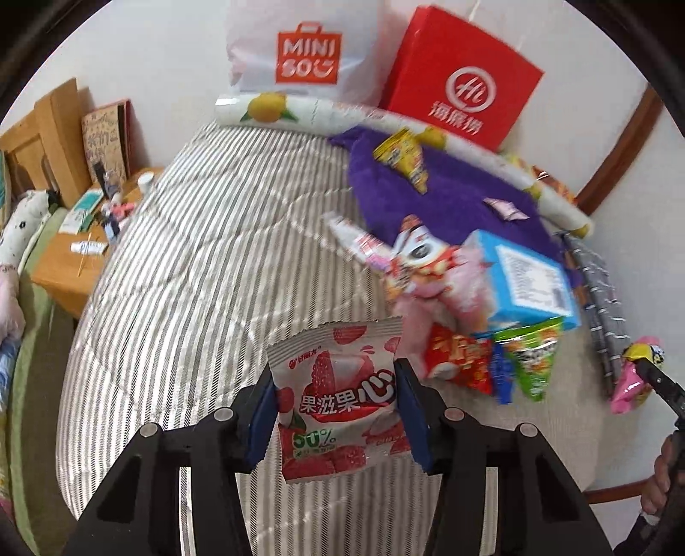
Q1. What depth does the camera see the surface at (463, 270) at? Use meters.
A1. It's 0.168 m away.

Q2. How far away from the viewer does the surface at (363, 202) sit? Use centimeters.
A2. Depth: 22.8 cm.

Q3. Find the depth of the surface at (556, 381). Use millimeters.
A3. 228 mm, roughly.

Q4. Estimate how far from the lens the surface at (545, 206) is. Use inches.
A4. The camera is 15.9 in from the surface at (545, 206).

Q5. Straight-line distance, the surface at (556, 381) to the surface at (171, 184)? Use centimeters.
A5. Straight line: 51.8 cm.

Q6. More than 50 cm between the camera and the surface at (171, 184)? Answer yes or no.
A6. no

